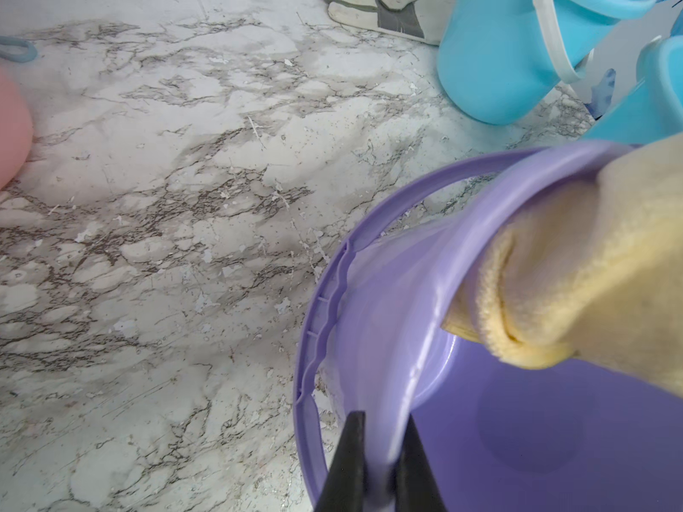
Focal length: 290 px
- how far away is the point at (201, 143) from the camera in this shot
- 333 millimetres
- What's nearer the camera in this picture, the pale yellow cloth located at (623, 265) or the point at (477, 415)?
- the pale yellow cloth located at (623, 265)
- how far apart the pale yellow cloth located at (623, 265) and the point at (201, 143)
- 367 millimetres
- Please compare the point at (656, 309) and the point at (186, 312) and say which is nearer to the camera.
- the point at (656, 309)
